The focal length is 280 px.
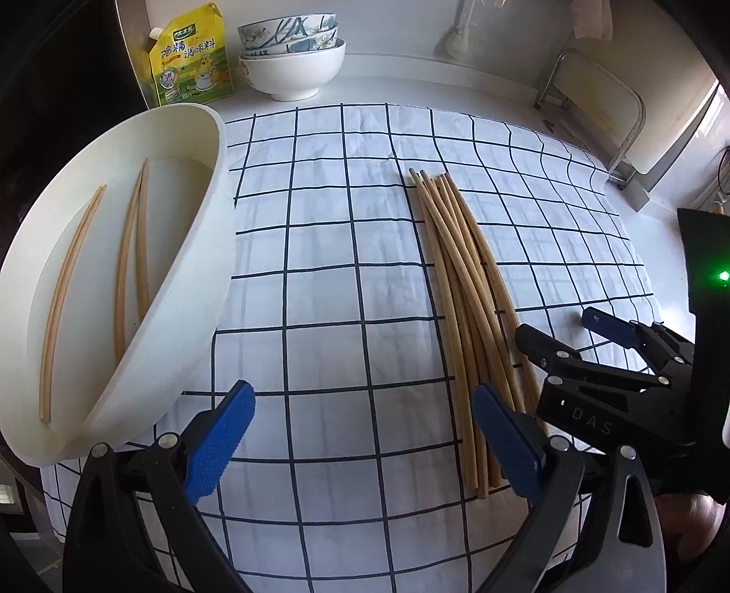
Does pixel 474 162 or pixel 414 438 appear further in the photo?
pixel 474 162

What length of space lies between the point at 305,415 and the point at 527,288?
6.96 inches

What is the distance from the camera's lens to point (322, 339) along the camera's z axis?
0.524 ft

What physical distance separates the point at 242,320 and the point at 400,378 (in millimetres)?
101

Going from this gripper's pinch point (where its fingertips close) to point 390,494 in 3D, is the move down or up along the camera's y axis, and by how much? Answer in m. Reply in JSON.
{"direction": "down", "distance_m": 0.067}

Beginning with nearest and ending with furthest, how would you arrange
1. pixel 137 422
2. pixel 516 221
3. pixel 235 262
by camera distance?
pixel 137 422 → pixel 235 262 → pixel 516 221

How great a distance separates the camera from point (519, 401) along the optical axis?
0.144m

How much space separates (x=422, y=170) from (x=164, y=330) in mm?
215

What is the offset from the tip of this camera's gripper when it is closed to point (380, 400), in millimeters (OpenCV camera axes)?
(9, 17, 17)

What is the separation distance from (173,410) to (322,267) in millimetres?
135

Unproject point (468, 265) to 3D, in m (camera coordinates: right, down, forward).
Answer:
(0.069, -0.027, 0.176)

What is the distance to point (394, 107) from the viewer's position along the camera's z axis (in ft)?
0.774

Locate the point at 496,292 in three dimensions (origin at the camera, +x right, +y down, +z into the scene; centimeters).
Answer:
(9.2, -1.0, 17.9)

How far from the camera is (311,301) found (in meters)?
0.169

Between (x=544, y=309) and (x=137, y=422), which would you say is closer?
(x=137, y=422)

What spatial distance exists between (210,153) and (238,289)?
0.381ft

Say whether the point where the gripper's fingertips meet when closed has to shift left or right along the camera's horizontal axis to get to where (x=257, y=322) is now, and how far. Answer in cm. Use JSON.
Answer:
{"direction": "left", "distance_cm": 6.5}

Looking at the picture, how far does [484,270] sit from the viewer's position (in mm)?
189

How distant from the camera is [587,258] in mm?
205

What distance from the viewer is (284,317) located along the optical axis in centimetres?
16.3

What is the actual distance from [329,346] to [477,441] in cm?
10.3

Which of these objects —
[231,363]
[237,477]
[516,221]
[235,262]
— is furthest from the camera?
[516,221]

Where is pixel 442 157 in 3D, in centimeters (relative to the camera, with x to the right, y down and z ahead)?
(7.6, -14.5, 23.8)

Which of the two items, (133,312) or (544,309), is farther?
(544,309)

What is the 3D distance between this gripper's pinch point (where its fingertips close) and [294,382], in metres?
0.043

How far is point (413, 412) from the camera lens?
5.76 inches

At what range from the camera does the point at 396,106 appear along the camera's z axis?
0.773 feet
